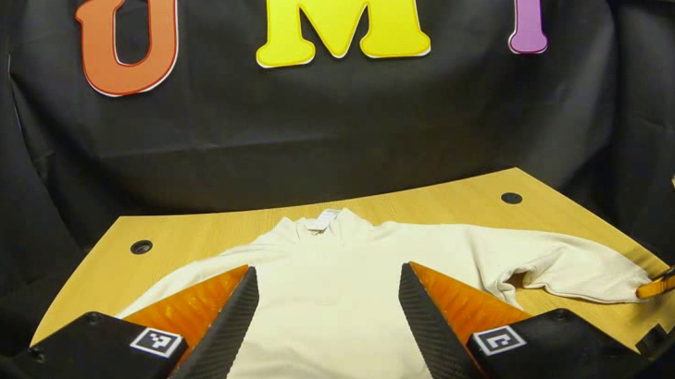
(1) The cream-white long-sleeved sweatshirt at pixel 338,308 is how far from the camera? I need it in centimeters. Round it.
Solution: 37 cm
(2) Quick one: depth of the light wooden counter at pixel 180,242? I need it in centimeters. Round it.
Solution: 55 cm
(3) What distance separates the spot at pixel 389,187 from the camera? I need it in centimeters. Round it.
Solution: 68 cm
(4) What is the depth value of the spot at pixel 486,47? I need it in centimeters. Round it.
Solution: 52 cm
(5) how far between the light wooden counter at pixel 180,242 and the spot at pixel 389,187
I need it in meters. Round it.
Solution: 0.48 m
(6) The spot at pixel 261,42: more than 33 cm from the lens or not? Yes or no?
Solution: Yes
